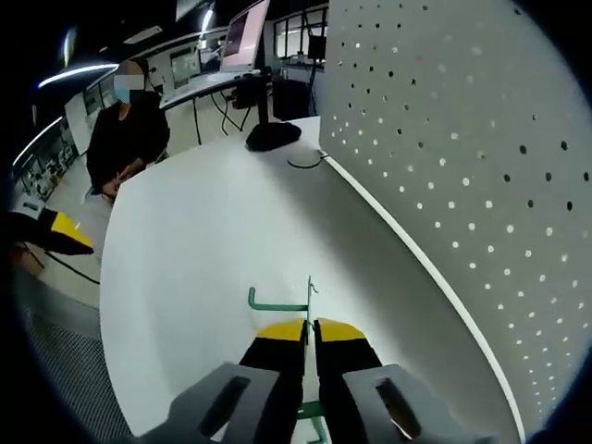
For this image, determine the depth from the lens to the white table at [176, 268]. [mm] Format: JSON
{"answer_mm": 169}
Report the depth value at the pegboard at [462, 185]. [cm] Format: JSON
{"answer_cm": 11.5}
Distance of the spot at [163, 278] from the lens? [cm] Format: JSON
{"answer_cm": 15.9}
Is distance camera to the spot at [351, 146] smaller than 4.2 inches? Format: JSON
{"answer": false}
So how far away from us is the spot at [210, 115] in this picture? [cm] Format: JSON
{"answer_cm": 250.5}
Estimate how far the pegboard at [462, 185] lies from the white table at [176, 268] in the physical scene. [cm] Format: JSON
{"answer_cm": 27.5}
